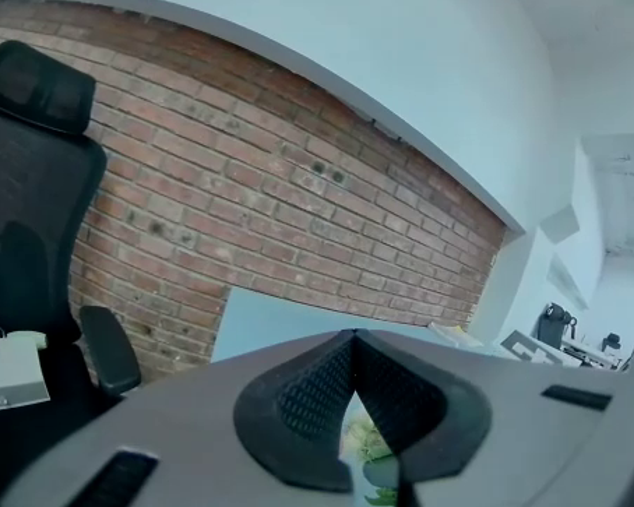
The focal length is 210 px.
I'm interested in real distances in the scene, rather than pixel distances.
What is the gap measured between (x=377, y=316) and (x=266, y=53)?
99.0 centimetres

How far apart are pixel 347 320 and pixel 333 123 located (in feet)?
2.20

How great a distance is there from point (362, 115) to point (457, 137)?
35.4 cm

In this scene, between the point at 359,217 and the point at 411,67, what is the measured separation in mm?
536

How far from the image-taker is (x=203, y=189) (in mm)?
571

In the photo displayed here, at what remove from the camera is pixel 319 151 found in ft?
2.03

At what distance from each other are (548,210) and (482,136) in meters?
0.64

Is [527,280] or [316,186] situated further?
[527,280]

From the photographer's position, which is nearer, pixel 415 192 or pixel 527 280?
pixel 415 192

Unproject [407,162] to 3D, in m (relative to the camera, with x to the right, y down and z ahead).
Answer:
(0.334, -0.340, 0.697)

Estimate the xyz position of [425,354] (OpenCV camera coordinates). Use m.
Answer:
(0.045, 0.045, 0.080)

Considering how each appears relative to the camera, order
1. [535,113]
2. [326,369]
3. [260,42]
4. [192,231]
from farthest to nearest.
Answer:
[535,113], [192,231], [260,42], [326,369]

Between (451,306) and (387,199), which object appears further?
(451,306)

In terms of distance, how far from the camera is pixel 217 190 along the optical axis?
0.58 metres

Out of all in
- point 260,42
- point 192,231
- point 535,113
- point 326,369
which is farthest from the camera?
point 535,113

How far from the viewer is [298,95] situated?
0.55 metres

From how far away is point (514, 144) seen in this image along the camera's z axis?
0.65 m

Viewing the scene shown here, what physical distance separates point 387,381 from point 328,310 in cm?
69.6

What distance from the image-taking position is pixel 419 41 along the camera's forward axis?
0.45 metres

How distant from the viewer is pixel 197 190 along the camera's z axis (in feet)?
1.86

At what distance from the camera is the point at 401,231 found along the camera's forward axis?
0.76m

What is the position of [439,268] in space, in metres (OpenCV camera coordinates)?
(0.550, 0.082, 0.864)

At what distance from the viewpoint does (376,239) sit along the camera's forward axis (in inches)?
29.27
